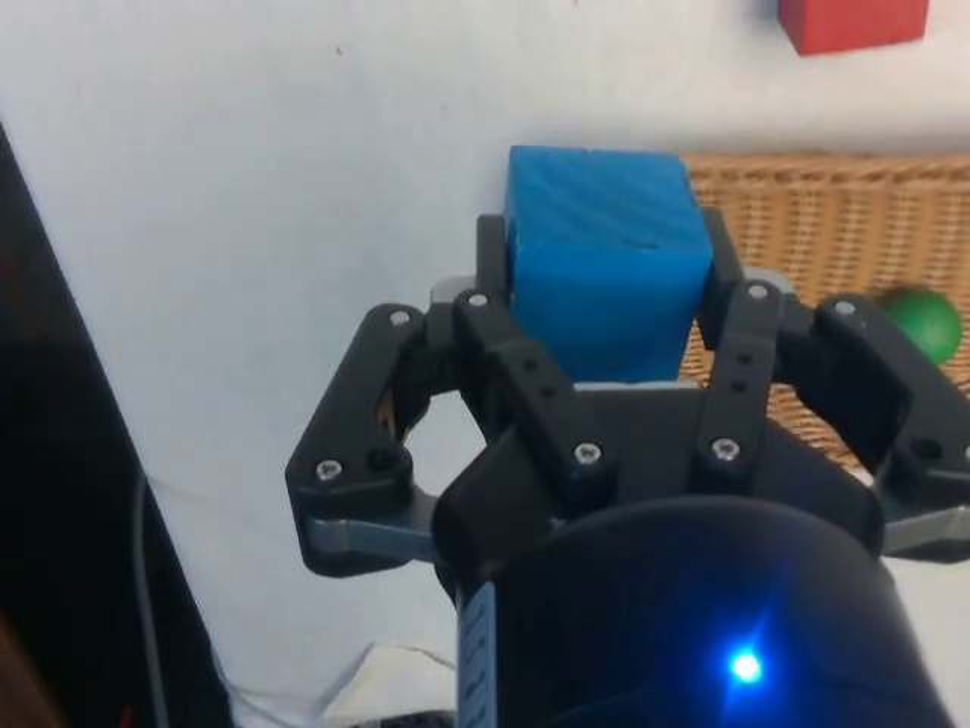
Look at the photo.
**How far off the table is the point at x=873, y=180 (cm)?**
roughly 5.8 cm

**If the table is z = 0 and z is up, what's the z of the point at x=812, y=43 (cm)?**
roughly 5.0 cm

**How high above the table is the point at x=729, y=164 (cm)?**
roughly 6.1 cm

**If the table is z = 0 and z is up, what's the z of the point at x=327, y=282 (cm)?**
roughly 0.0 cm

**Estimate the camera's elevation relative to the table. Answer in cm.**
roughly 43.5 cm

